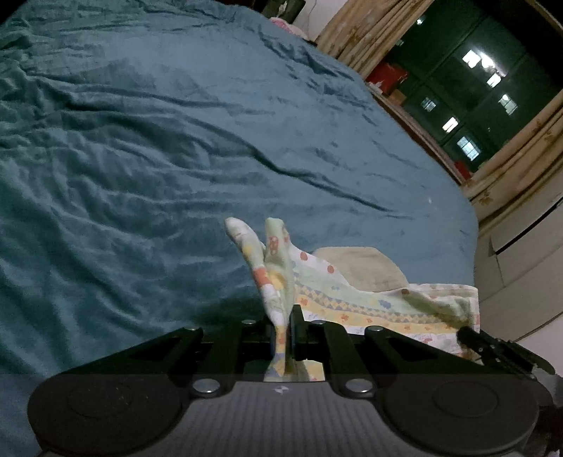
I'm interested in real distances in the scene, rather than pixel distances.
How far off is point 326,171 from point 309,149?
6.3 centimetres

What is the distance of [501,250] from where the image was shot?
1.117m

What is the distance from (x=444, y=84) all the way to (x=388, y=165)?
2.352 metres

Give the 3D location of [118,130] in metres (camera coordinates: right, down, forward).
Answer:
(-0.224, -0.163, 0.281)

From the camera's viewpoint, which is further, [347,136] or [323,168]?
[347,136]

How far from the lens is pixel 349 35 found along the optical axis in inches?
60.39

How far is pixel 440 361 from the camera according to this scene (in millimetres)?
67

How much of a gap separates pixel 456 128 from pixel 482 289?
1.893m

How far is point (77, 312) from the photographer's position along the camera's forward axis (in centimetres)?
15.6

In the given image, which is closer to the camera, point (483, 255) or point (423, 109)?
point (483, 255)

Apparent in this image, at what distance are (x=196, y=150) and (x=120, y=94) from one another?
0.196m

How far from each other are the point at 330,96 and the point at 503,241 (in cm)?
128.9

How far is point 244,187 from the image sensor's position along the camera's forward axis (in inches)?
12.97

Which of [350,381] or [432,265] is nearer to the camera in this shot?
[350,381]

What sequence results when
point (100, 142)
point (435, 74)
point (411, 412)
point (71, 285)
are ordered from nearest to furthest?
point (411, 412) → point (71, 285) → point (100, 142) → point (435, 74)

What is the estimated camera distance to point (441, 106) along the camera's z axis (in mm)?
2032

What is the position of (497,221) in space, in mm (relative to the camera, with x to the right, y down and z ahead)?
(1442, -182, 1298)

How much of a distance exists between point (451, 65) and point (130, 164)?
2.941 m

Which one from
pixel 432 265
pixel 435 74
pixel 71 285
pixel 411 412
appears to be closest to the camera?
pixel 411 412

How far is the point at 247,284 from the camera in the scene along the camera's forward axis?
0.828 feet

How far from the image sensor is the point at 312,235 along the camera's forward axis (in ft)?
1.076

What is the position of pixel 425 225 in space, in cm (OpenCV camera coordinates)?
(33.3, -5.3, 53.5)

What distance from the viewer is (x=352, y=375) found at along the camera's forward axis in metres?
0.064
